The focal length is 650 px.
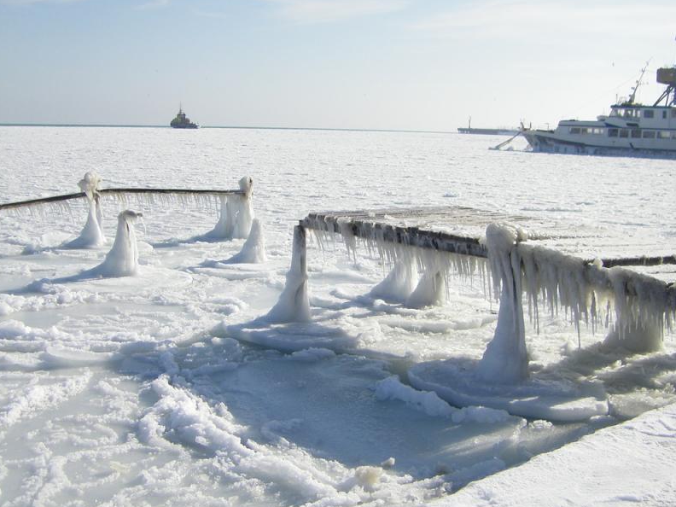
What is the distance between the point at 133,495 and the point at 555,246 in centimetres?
289

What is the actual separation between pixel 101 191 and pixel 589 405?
26.3 feet

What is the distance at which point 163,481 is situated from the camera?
3.29 m

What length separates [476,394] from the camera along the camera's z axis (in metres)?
4.29

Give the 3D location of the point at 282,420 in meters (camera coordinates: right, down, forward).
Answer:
(-0.34, 1.04, 4.06)

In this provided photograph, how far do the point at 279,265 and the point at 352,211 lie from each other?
9.46 ft

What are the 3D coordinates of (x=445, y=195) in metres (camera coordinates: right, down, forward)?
(2.94, -1.57, 17.65)

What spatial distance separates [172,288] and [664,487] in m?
6.18

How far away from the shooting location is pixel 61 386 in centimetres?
460

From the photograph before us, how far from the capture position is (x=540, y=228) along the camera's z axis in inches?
205

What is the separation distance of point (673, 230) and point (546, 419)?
8956mm

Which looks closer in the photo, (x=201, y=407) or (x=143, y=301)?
(x=201, y=407)

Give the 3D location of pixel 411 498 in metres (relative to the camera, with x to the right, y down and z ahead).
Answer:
(0.35, 1.16, 3.08)

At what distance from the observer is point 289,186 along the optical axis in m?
20.6

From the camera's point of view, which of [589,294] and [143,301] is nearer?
[589,294]

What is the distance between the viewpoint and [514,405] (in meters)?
4.09

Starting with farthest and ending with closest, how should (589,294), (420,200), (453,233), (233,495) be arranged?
(420,200) > (453,233) > (589,294) > (233,495)

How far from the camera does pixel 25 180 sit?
66.8 feet

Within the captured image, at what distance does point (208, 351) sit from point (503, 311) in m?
2.45

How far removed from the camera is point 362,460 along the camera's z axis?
11.5 feet

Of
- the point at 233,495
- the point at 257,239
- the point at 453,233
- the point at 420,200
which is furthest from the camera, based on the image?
the point at 420,200

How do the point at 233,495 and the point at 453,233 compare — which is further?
the point at 453,233

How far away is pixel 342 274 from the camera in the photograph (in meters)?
8.63
